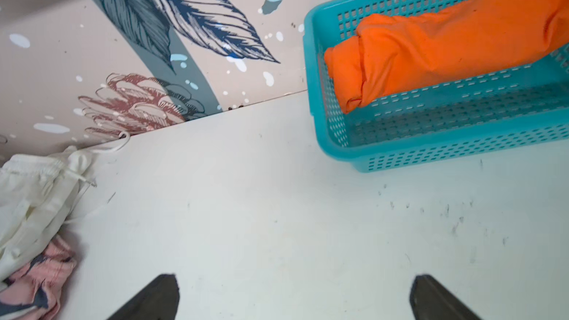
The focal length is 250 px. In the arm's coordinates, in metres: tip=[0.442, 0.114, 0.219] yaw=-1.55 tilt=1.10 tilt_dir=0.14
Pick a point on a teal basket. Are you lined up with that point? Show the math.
Teal basket: at (567, 96)
Where the gripper would land if lowered straight down: (339, 319)
Offset right in the image ≈ 0.317 m
Offset up in the image ≈ 0.223 m
Image right, in the arm's axes = (cos(yaw), sin(yaw)) = (cos(-1.55), sin(-1.55)) = (0.021, -1.000)
Image up, in the arm's axes = (-sin(yaw), cos(yaw)) = (1.000, 0.021)
Move = offset right × image right + offset up × image up = 0.317 × (0.021, -1.000) + 0.223 × (1.000, 0.021) = (0.230, -0.312) m
Target = tip + move = (0.442, 0.114) + (0.230, -0.312) = (0.672, -0.198) m
Length of the move = √(0.230² + (-0.312)²) = 0.388 m
Lined up (within 0.02 m)? 0.388 ≥ 0.02, so no
